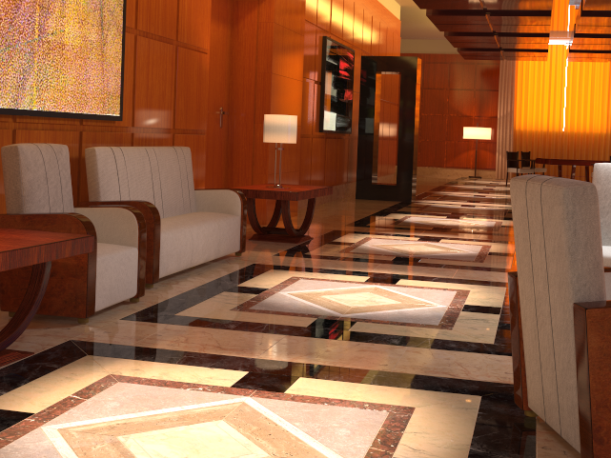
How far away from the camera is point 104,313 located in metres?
5.01

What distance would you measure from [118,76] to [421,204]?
27.2ft

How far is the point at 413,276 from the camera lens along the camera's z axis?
6.66 m

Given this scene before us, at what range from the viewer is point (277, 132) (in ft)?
27.3

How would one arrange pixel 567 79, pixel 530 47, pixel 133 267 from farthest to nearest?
1. pixel 567 79
2. pixel 530 47
3. pixel 133 267

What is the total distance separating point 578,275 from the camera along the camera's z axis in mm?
2711

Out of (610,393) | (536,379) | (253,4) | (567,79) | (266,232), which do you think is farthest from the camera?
(567,79)

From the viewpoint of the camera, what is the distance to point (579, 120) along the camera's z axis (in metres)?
24.4

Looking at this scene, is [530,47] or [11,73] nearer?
[11,73]

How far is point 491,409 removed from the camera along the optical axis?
11.3ft

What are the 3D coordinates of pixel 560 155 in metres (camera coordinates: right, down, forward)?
(7.60, -2.17, 24.67)

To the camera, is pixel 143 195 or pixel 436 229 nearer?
pixel 143 195

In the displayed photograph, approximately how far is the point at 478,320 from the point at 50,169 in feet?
8.85

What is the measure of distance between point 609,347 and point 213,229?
14.5ft

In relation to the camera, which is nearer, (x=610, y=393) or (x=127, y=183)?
(x=610, y=393)

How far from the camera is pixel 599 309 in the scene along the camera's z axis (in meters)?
2.63

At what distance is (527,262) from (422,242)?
5.80 metres

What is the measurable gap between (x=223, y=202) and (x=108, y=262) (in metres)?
2.53

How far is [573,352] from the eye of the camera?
2.77 meters

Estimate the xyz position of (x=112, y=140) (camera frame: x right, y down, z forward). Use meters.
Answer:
(-1.51, -0.69, 6.64)

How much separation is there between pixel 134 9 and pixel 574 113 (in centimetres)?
1995

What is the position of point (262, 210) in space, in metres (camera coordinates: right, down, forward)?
(-0.50, -0.22, 10.04)

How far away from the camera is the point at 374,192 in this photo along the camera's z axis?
1458cm
